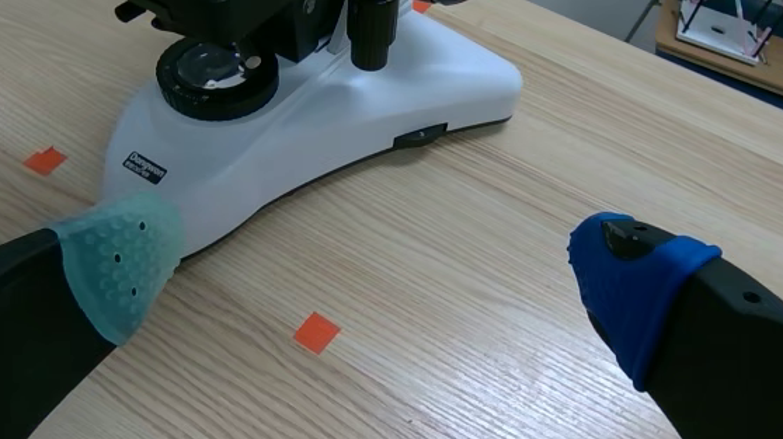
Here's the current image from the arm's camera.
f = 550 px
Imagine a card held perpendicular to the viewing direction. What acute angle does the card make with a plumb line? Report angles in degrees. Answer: 55 deg
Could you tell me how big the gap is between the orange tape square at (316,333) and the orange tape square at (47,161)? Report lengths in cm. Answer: 19.7 centimetres
